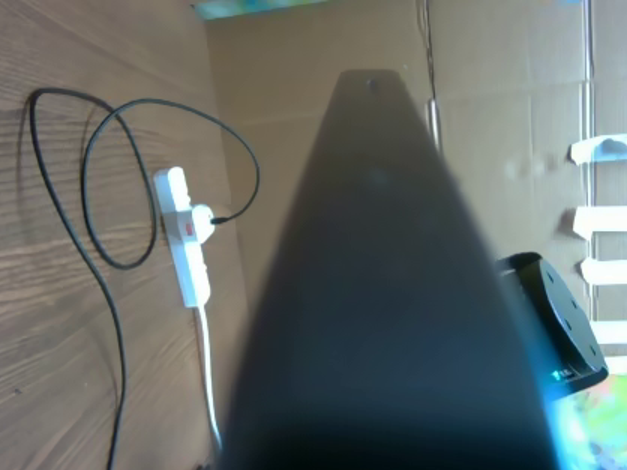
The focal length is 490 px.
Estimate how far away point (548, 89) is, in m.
0.960
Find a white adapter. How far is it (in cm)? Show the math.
Position in the image: (188, 219)
Opposite edges: (175, 166), (208, 299)
Apparent size = √((208 - 175)² + (299 - 166)²) = 137 px
Physical size ≈ 20.6 cm
Distance = focal length × physical size / apparent size = 490 × 20.6 / 137 = 73.7 cm
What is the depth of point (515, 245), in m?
1.028
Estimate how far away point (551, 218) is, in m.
1.011
